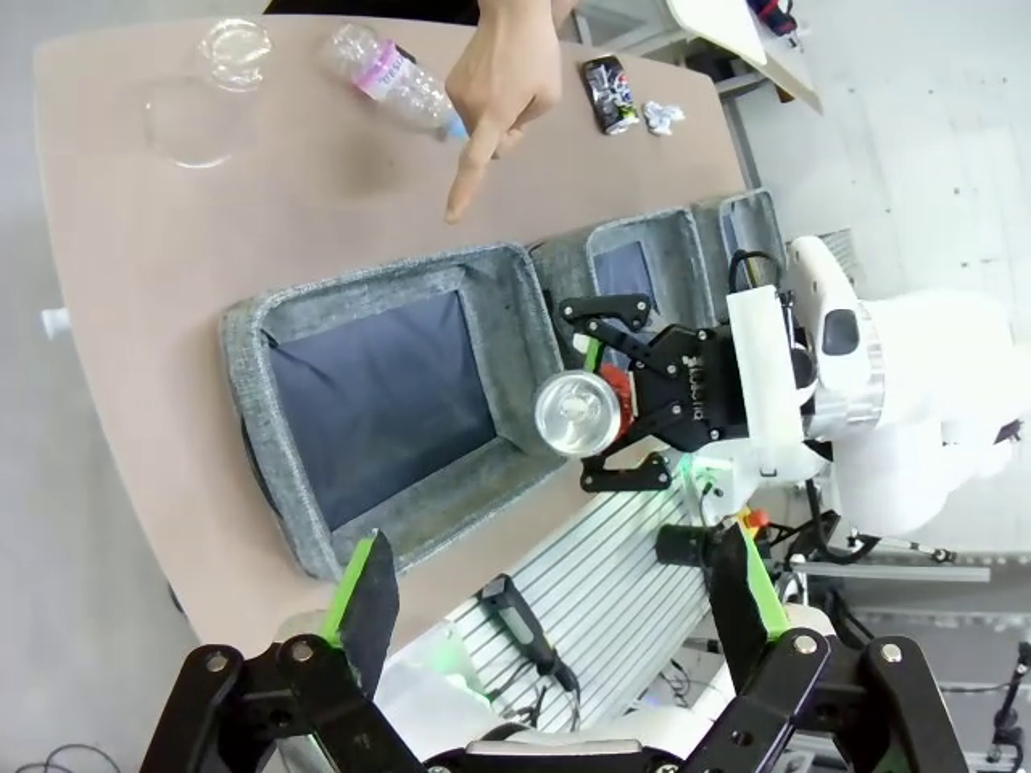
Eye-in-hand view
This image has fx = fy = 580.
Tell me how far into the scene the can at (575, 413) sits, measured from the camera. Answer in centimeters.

32.9

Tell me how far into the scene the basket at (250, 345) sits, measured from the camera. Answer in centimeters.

34.2

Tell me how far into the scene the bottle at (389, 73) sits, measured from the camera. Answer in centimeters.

46.7

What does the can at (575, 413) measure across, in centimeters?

4.9

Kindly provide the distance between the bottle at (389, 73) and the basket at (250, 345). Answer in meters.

0.294

